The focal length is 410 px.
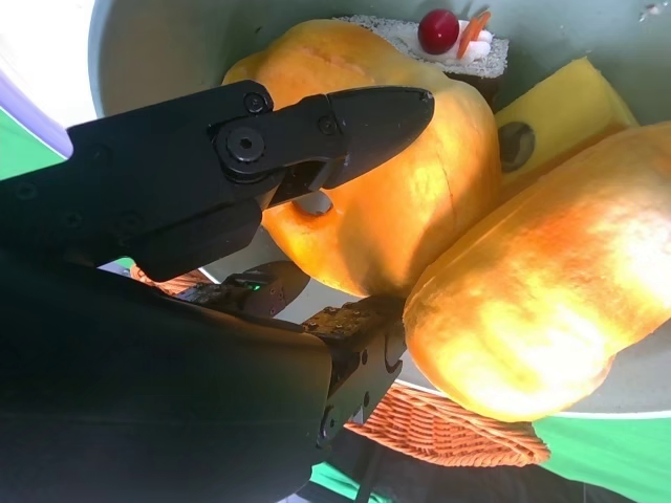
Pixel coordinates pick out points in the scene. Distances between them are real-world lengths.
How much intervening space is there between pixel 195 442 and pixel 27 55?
276 mm

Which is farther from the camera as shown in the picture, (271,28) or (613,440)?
(613,440)

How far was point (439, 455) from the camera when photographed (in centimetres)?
36.7

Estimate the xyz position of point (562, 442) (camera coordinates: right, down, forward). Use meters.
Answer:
(0.235, 0.204, 0.428)

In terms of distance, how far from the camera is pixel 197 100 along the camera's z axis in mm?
76

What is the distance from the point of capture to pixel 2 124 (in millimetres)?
309

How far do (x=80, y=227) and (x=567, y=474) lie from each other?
0.594 meters

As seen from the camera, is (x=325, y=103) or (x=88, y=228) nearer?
(x=88, y=228)

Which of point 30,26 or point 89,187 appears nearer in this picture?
point 89,187

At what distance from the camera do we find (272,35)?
0.574 ft

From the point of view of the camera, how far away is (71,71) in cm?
23.9

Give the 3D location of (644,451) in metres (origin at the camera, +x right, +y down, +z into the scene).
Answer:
(0.280, 0.185, 0.373)

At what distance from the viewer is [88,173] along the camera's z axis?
0.214 ft

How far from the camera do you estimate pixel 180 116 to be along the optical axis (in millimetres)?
74

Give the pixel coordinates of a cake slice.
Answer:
[451, 36]

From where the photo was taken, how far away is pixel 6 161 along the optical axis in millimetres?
360

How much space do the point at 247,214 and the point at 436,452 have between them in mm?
359
